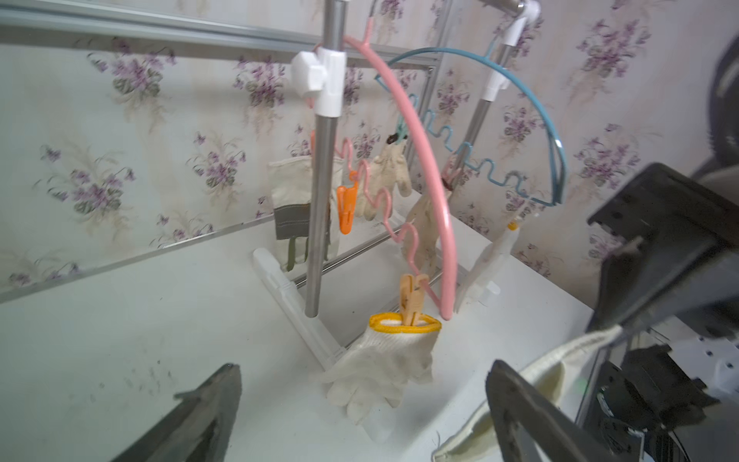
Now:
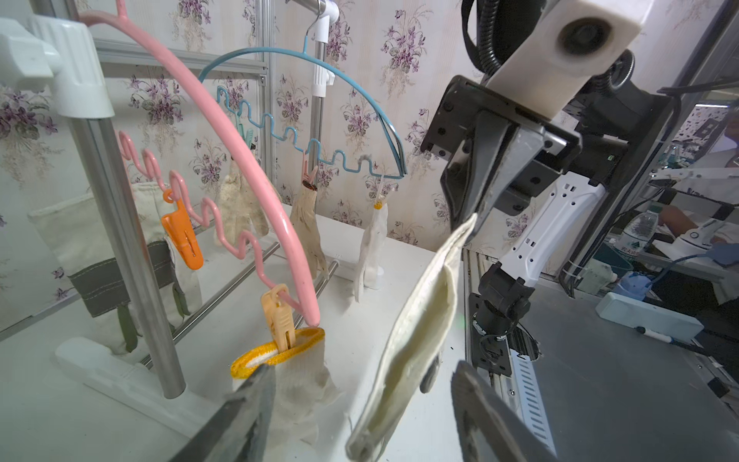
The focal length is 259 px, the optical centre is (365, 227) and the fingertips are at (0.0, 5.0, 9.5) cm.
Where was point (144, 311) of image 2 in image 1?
[313, 251]
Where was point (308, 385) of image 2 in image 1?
[413, 361]
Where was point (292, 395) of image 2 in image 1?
[399, 361]
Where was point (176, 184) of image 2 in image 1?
[362, 169]
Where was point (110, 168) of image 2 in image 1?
[327, 150]
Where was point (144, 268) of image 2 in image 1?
[323, 223]
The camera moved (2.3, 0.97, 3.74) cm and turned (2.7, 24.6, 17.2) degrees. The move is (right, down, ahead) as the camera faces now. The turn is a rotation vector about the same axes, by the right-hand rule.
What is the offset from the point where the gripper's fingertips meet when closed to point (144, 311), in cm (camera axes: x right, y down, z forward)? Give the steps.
In image 1: (313, 251)
Lens distortion: small
Corrected for the turn = (313, 251) rotated by (-2.7, -24.6, -17.2) degrees = (193, 306)
Shift in x = 193 - 144 = 49 px
Pixels from centre = 193 - 365 = -172 px
Depth = (focal length * move right - pixels from centre * move ahead) / shift = (259 * 2.3 - (-172) * 3.74) / 49 = (595.7 - (-643.28)) / 49 = 1238.98 / 49 = 25.3 cm
Right of the camera ~ -21.6 cm
Down from the camera ~ 7.6 cm
Offset = (right, down, depth) - fingertips = (-21.6, 7.6, 25.3) - (0.0, 5.0, 9.5) = (-21.6, 2.6, 15.8) cm
Between the fingers? no
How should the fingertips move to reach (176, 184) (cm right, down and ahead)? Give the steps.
In image 1: (362, 169)
Lens distortion: small
Corrected for the turn = (362, 169) rotated by (-2.7, -24.6, -17.2) degrees = (227, 197)
Shift in x = 227 - 176 = 51 px
Pixels from centre = 227 - 365 = -138 px
Depth = (focal length * move right - pixels from centre * move ahead) / shift = (259 * 2.3 - (-138) * 3.74) / 51 = (595.7 - (-516.12)) / 51 = 1111.82 / 51 = 21.8 cm
Right of the camera ~ -15.9 cm
Down from the camera ~ -3.4 cm
Offset = (right, down, depth) - fingertips = (-15.9, -3.4, 21.8) - (0.0, 5.0, 9.5) = (-15.9, -8.4, 12.3) cm
Between the fingers? no
